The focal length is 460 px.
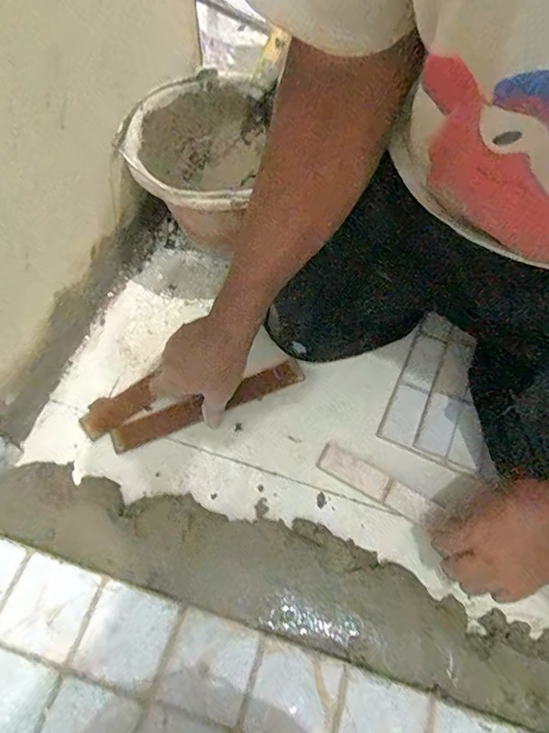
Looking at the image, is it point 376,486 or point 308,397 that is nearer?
point 376,486

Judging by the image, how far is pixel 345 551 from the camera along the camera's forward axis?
489mm

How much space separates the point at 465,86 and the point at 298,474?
415mm

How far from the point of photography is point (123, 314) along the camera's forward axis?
644 mm

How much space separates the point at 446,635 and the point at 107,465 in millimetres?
408

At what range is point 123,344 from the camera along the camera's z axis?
62.0 cm

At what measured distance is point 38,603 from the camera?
44.5 centimetres

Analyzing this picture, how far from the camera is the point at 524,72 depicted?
209 mm

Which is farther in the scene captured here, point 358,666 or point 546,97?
point 358,666

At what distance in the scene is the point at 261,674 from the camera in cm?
42.7

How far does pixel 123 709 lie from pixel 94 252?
50.8 centimetres

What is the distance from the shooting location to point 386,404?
1.905 ft

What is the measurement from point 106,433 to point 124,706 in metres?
0.275

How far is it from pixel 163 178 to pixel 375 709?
0.688 meters

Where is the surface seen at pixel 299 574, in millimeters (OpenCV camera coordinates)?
(26, 214, 471)

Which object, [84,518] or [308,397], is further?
[308,397]

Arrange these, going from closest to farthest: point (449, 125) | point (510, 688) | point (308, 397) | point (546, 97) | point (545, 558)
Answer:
point (546, 97) → point (449, 125) → point (545, 558) → point (510, 688) → point (308, 397)

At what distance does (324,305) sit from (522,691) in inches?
17.07

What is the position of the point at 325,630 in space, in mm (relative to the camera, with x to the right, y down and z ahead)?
(50, 261, 451)

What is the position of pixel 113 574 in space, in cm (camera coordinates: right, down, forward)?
(-16.2, 21.0, 46.0)

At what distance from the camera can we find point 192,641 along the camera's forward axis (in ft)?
1.428

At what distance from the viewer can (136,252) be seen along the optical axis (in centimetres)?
68.0

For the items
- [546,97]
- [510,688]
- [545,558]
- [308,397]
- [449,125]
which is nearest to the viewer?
[546,97]
